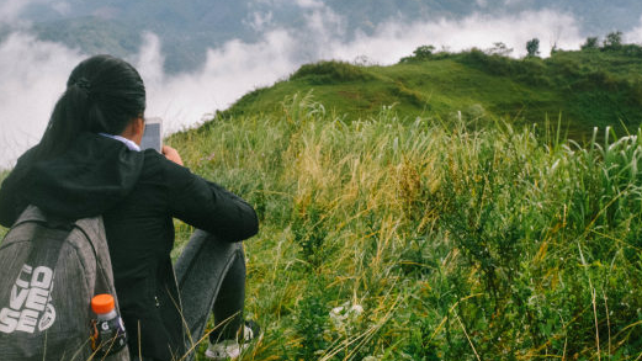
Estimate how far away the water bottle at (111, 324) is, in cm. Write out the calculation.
Edge pixels: (107, 293), (110, 354)
Real size ~ 21.3 cm
Apparent size = sqrt((110 - 107)**2 + (354 - 293)**2) = 61 px
Focal length ~ 670 px
Distance from the camera = focal length * real size / apparent size = 670 * 21.3 / 61 = 234.0 cm
